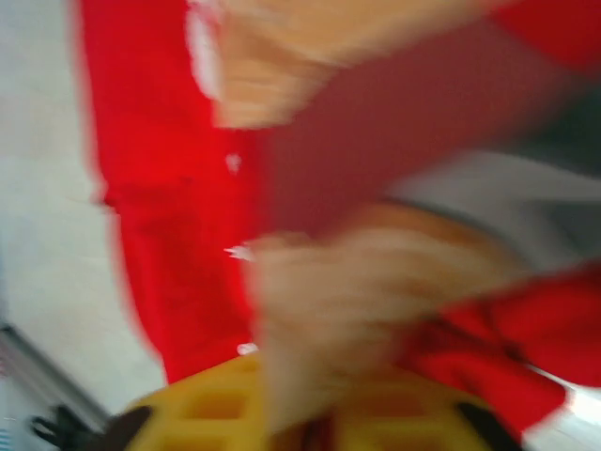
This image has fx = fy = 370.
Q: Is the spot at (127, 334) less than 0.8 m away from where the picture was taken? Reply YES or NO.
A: YES
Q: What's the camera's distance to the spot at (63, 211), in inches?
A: ~14 in
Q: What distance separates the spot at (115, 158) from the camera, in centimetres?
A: ~25 cm
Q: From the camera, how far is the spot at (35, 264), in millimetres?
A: ~415 mm
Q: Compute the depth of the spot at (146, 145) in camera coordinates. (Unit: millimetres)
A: ~231 mm
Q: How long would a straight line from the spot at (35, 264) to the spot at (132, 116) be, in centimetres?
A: ~29 cm
